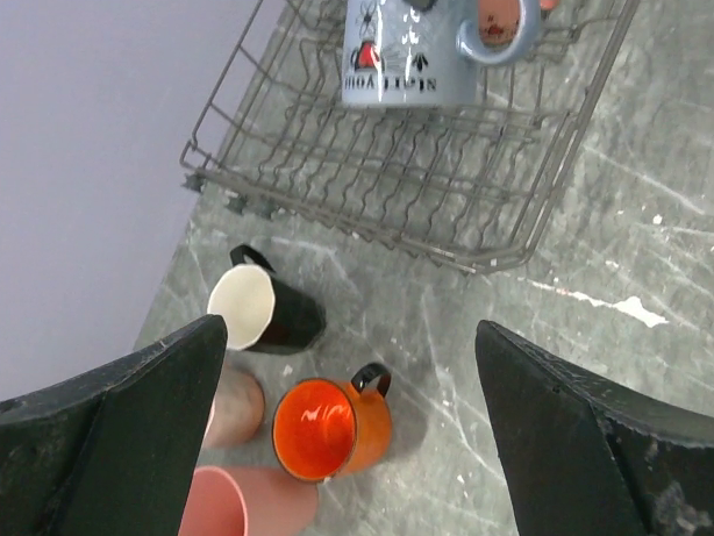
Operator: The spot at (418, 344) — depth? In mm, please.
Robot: 462
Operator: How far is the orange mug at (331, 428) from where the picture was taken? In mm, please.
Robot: 470
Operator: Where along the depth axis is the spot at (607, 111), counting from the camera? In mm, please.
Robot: 437
